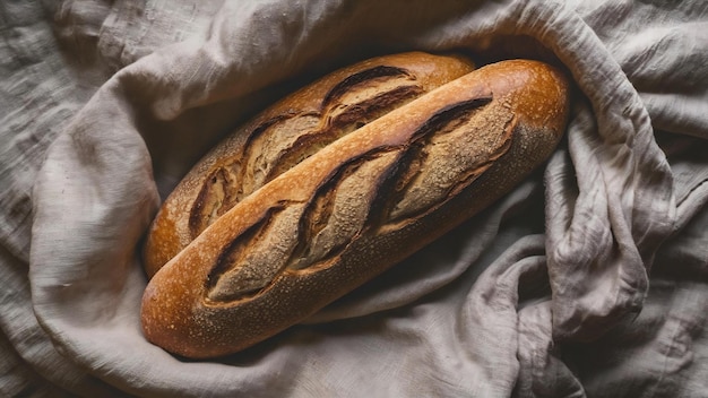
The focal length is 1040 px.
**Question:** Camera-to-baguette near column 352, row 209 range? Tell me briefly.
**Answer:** Looks like 28.8 inches.

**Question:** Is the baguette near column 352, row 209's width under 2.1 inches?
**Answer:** No

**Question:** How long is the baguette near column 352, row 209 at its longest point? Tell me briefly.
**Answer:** close to 13.8 inches

